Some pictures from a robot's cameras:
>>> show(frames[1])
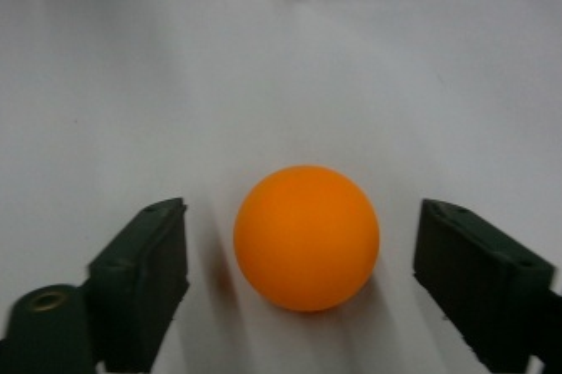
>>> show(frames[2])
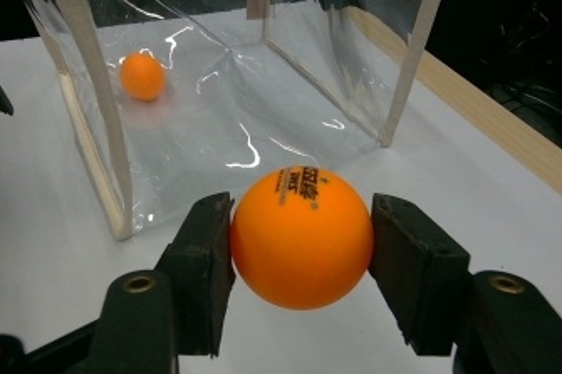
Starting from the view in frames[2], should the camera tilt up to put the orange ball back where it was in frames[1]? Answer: yes
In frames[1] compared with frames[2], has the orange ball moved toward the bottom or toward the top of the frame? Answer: toward the bottom
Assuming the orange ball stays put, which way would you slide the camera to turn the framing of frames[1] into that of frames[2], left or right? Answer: right
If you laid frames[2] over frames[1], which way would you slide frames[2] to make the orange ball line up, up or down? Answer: down
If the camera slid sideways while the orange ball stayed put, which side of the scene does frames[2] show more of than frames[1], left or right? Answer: right
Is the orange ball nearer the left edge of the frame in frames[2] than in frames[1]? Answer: yes
